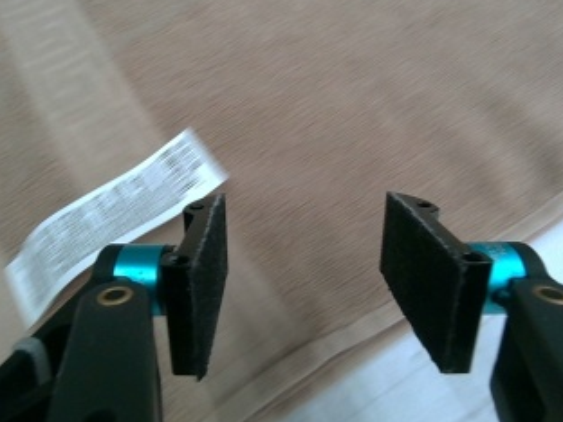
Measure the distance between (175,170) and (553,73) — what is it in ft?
0.614

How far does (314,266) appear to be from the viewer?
0.502 ft

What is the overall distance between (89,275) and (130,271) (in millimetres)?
95

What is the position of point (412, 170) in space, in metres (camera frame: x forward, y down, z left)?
(0.172, -0.018, -0.056)

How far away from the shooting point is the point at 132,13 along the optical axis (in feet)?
0.748

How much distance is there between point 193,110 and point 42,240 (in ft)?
0.296

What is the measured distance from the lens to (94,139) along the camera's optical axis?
0.186 metres

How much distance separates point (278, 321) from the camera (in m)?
0.143

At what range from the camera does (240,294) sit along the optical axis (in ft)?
0.487

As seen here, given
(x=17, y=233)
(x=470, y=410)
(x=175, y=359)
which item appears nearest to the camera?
(x=175, y=359)

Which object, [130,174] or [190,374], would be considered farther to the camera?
[130,174]

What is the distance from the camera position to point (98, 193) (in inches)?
6.75

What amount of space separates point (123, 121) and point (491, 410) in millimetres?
192

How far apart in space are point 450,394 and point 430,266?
0.072m

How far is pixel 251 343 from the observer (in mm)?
140

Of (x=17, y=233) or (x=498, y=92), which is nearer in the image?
(x=17, y=233)

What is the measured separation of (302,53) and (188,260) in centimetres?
16.3

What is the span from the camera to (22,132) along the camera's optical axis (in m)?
0.190

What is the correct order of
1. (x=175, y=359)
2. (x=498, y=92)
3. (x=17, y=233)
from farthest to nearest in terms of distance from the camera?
(x=498, y=92) → (x=17, y=233) → (x=175, y=359)

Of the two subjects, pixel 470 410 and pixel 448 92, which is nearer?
pixel 470 410

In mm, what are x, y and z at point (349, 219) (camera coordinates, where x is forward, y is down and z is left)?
(162, 3, -27)

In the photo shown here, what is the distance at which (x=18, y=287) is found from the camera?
15.3cm

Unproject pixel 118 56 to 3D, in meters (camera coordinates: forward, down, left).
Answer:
(0.211, -0.085, 0.090)
